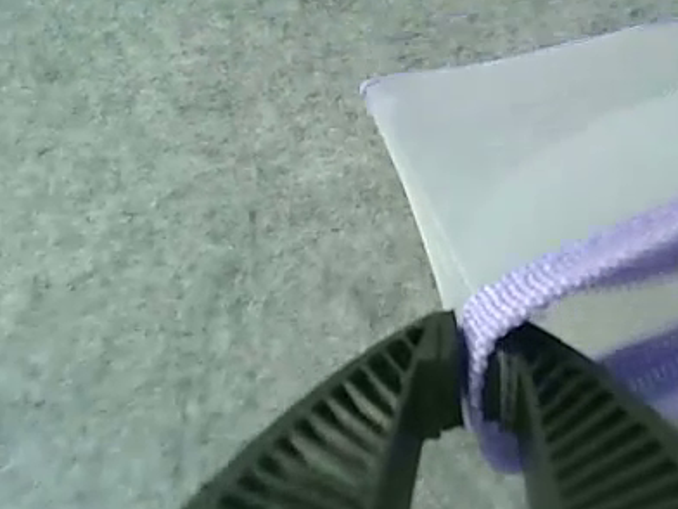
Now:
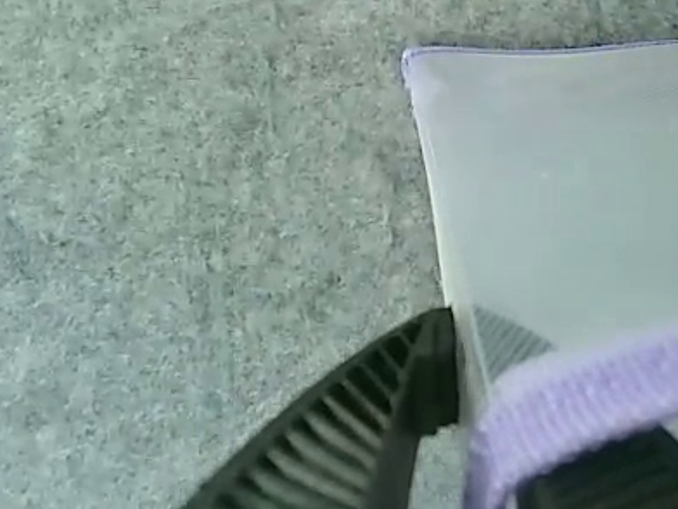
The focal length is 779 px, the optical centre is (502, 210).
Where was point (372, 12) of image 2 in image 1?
[347, 166]
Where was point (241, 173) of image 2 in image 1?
[219, 321]
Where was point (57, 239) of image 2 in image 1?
[32, 401]
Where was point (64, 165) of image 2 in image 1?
[47, 326]
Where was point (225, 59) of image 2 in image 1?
[208, 217]
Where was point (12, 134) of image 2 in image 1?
[0, 300]
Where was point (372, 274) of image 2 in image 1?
hidden
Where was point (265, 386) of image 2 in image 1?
out of view
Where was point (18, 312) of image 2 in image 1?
out of view
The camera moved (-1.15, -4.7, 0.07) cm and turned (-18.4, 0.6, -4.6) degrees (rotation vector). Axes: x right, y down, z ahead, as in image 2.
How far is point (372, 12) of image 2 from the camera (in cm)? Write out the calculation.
Match in image 1: (347, 166)
Lens distortion: small
With the camera's turn undone = (347, 166) rotated by (18.4, -0.6, 4.6) degrees = (341, -113)
Parallax in y = -113 - 12 = -125 px
Pixels from centre = -113 - 210 = -323 px
Depth = (focal length * move down - pixels from centre * move ahead) / parallax = (779 * (-4.7) - (-323) * 0.07) / (-125) = (-3661.3 - (-22.61)) / (-125) = -3638.69 / (-125) = 29.1 cm
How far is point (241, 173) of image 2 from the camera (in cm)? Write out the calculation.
Match in image 1: (219, 321)
Lens distortion: small
With the camera's turn undone = (219, 321) rotated by (18.4, -0.6, 4.6) degrees = (209, 45)
Parallax in y = 45 - 173 = -128 px
Pixels from centre = 45 - 210 = -165 px
Depth = (focal length * move down - pixels from centre * move ahead) / parallax = (779 * (-4.7) - (-165) * 0.07) / (-128) = (-3661.3 - (-11.55)) / (-128) = -3649.75 / (-128) = 28.5 cm
